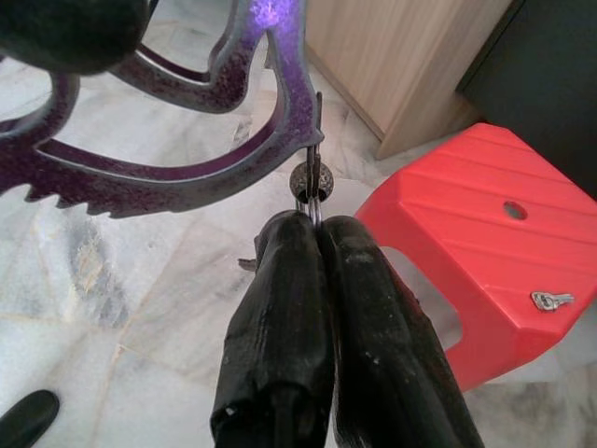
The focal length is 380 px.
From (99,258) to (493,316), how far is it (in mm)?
757

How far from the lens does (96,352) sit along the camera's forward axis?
2.325 feet

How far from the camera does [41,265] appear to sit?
78.3 centimetres

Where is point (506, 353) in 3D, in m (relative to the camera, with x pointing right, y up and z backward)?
(0.240, -0.155, -0.426)

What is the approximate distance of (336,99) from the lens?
1.200m

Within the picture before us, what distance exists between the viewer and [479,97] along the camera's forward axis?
3.028 ft

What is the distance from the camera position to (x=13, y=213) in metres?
0.840

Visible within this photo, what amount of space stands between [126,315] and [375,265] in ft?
2.608

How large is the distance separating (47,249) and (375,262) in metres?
0.920

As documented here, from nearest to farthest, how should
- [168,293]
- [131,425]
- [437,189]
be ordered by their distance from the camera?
[437,189] → [131,425] → [168,293]

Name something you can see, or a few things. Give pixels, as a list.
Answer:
- key ring [311, 190]

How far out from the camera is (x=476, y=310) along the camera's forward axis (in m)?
0.433

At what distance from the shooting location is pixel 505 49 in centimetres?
83.9

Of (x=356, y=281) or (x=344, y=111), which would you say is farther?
(x=344, y=111)

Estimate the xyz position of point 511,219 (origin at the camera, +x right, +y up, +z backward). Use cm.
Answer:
(27.6, -0.3, -48.0)

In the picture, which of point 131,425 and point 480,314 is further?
point 131,425

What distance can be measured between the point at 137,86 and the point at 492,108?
3.295ft

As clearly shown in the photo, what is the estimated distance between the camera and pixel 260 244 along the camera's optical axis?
0.090m
